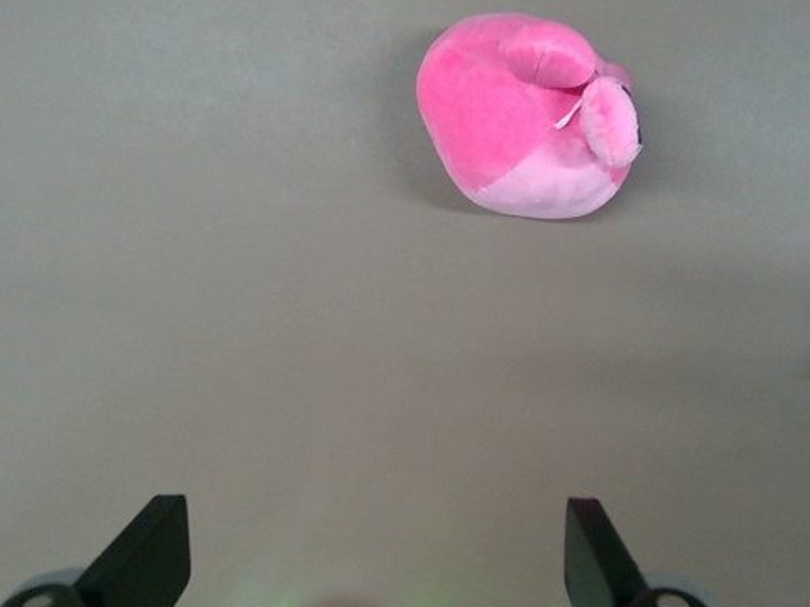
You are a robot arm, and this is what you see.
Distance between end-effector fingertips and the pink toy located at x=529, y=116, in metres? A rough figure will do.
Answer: 0.34
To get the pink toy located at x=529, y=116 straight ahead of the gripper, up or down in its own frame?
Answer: up
